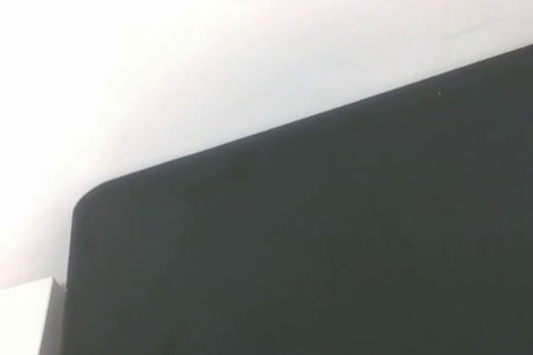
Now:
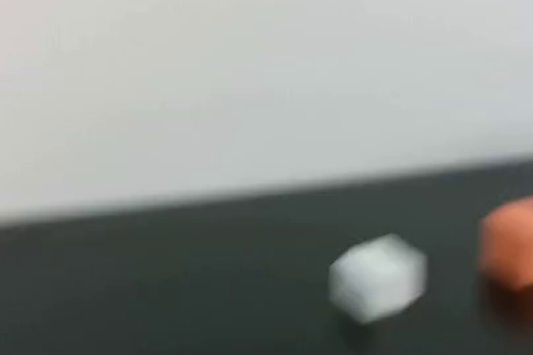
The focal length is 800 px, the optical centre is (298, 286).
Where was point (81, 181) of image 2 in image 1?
[284, 91]
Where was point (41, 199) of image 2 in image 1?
[251, 116]
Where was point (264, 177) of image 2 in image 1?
[463, 51]
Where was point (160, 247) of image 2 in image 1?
[370, 150]
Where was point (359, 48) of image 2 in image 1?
out of view
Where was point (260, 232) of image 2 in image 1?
[468, 118]
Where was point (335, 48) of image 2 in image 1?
out of view
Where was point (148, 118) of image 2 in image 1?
[340, 16]
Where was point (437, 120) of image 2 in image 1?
out of view
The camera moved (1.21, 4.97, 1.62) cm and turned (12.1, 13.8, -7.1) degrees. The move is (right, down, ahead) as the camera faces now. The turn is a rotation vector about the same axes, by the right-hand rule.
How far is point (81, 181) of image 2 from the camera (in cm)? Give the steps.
Same point in image 1: (284, 91)
Lens distortion: small
Corrected for the turn = (284, 91) rotated by (-12.1, -13.8, 7.1) degrees = (104, 249)
Disparity in y = 249 − 181 = 68 px
Pixels from centre = 249 − 286 = -37 px
Depth = (focal length × move down − pixels from centre × move ahead) ÷ disparity = (800 × 4.97 − (-37) × 1.62) ÷ 68 = (3976 − (-59.94)) ÷ 68 = 4035.94 ÷ 68 = 59.4 cm
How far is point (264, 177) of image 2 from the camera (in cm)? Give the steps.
Same point in image 1: (463, 51)
Lens distortion: small
Corrected for the turn = (463, 51) rotated by (-12.1, -13.8, 7.1) degrees = (281, 239)
Disparity in y = 239 − 177 = 62 px
Pixels from centre = 239 − 286 = -47 px
Depth = (focal length × move down − pixels from centre × move ahead) ÷ disparity = (800 × 4.97 − (-47) × 1.62) ÷ 62 = (3976 − (-76.14)) ÷ 62 = 4052.14 ÷ 62 = 65.4 cm
